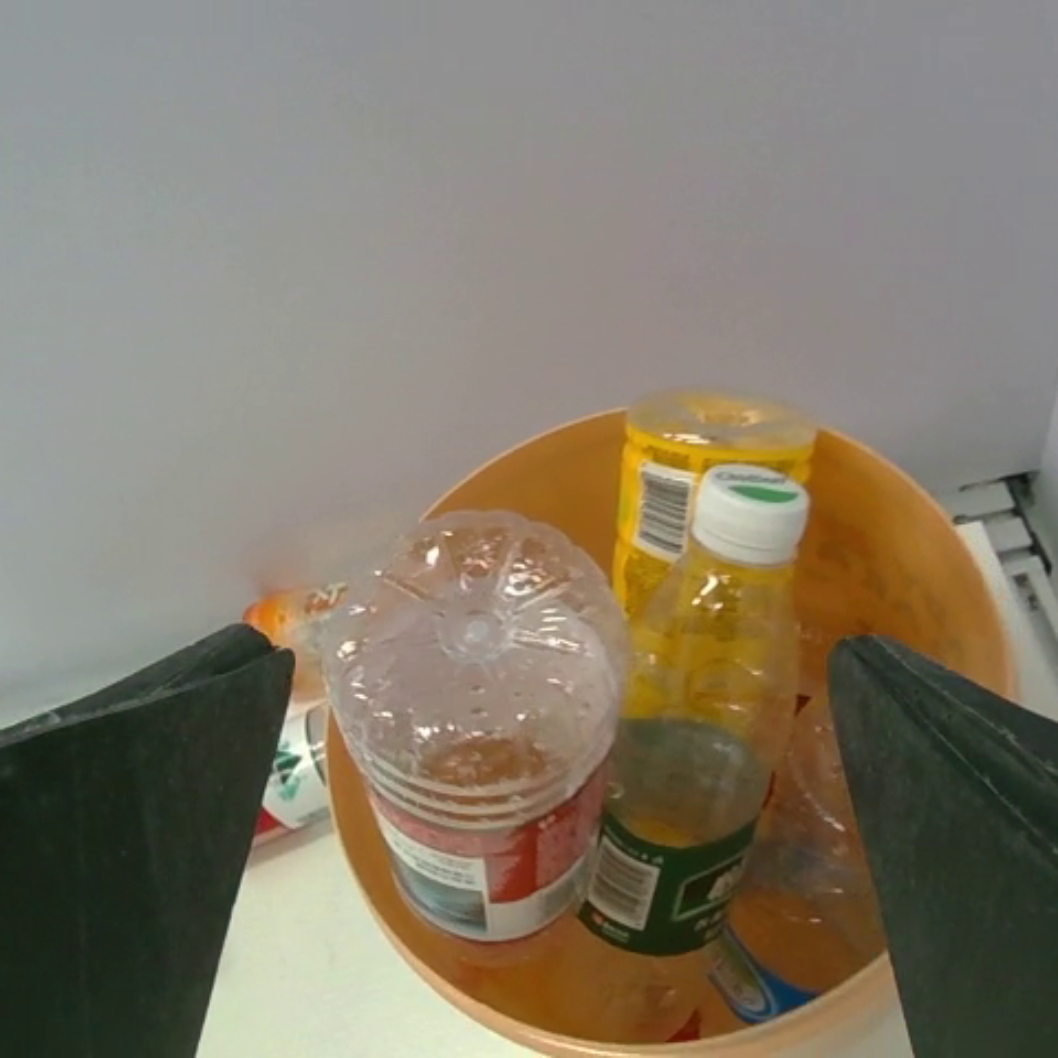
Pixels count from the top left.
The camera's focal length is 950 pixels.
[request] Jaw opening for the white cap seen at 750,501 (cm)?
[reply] Something like 3.2 cm.
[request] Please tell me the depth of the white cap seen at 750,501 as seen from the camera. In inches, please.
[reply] 10.6 in, roughly.
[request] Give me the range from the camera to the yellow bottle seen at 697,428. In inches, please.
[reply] 12.6 in from the camera.
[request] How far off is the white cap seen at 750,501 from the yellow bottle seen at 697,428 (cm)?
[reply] Around 5.7 cm, point to point.
